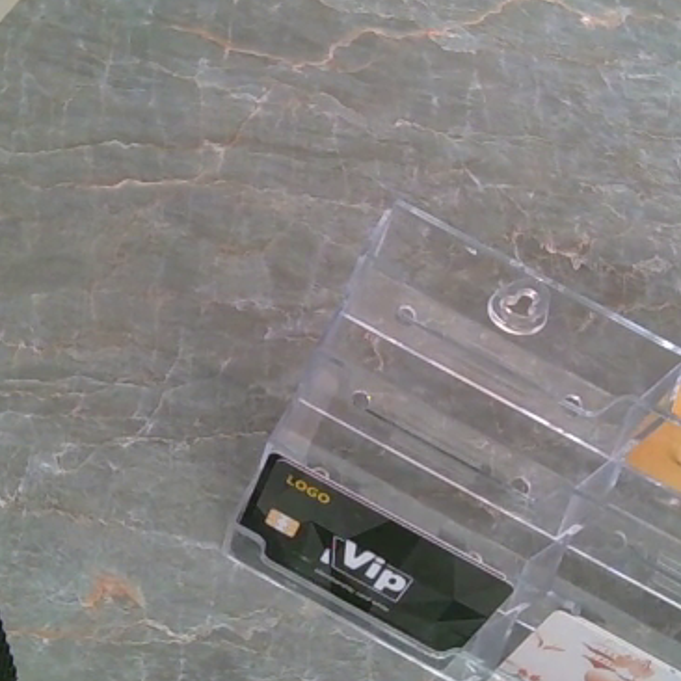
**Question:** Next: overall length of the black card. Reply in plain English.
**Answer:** A ruler laid along the black card would read about 8.8 cm.

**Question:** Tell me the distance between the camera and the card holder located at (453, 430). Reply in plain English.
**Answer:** The distance between the lens and the card holder located at (453, 430) is 27.3 cm.

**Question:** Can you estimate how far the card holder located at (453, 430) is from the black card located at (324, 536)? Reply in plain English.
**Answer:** As the crow flies, the black card located at (324, 536) to the card holder located at (453, 430) is 6.3 cm.

